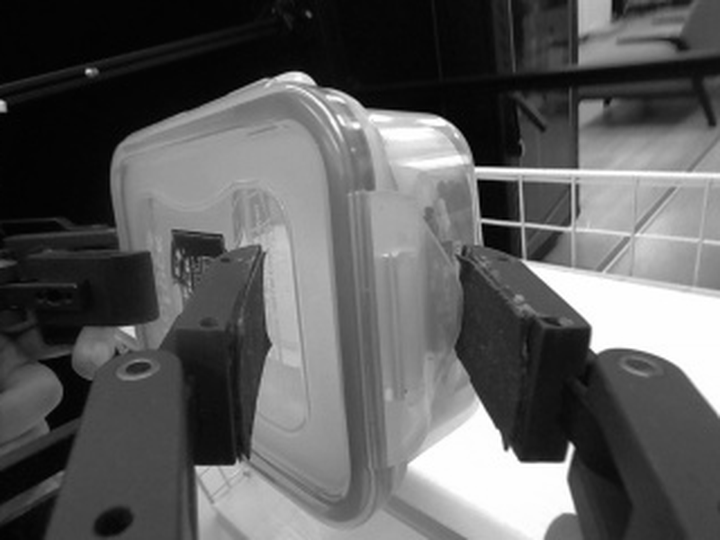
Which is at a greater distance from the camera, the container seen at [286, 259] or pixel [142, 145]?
pixel [142, 145]
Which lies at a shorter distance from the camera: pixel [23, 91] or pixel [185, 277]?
pixel [185, 277]
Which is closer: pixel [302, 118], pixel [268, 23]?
pixel [302, 118]
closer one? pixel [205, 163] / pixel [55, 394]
pixel [205, 163]
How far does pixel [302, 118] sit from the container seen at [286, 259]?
about 3.0 cm
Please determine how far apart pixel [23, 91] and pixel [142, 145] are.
about 102.7 cm
